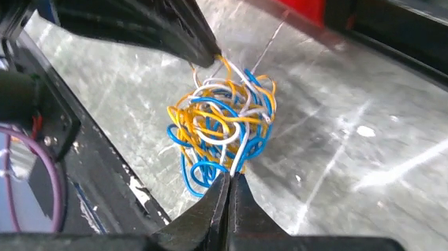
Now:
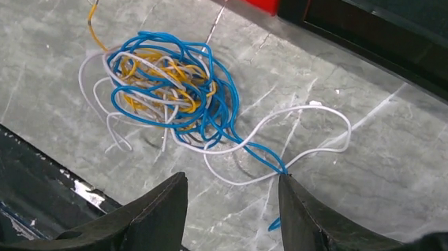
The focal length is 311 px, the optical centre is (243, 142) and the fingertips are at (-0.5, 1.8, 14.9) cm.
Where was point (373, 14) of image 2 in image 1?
[420, 15]
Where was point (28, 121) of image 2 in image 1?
[110, 118]
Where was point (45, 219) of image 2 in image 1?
[104, 207]
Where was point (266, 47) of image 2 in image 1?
[319, 63]
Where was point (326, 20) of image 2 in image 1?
[373, 27]
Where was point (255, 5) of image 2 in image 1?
[301, 15]
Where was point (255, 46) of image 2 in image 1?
[308, 61]
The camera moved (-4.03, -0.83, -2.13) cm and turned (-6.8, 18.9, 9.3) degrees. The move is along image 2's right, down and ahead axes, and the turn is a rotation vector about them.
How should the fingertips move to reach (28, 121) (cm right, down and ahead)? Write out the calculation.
In image 1: (110, 118)
Lens distortion: small
Corrected for the turn = (110, 118) rotated by (6.8, -18.9, -9.3) degrees = (-47, 107)
Parallax in x = -47 - 28 = -75 px
Pixels from centre = -47 - 243 = -290 px
Depth = (focal length * move right - pixels from centre * move ahead) / parallax = (311 * (-4.03) - (-290) * (-2.13)) / (-75) = (-1253.33 - 617.7) / (-75) = -1871.03 / (-75) = 24.9 cm
Right of the camera ≈ -17.5 cm
Down from the camera ≈ -1.7 cm
Offset = (right, down, depth) - fingertips = (-17.5, -1.7, 24.9) - (-0.5, 1.8, 14.9) = (-17.0, -3.5, 10.0) cm
Would closing now pinch that exact spot? no
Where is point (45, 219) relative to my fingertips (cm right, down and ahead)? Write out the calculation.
In image 1: (104, 207)
Lens distortion: small
Corrected for the turn = (104, 207) rotated by (6.8, -18.9, -9.3) degrees = (-27, 215)
Parallax in x = -27 - 45 = -72 px
Pixels from centre = -27 - 243 = -270 px
Depth = (focal length * move right - pixels from centre * move ahead) / parallax = (311 * (-4.03) - (-270) * (-2.13)) / (-72) = (-1253.33 - 575.1) / (-72) = -1828.43 / (-72) = 25.4 cm
Right of the camera ≈ -16.4 cm
Down from the camera ≈ 6.4 cm
Offset = (right, down, depth) - fingertips = (-16.4, 6.4, 25.4) - (-0.5, 1.8, 14.9) = (-15.9, 4.6, 10.5) cm
Would closing now pinch that exact spot? no
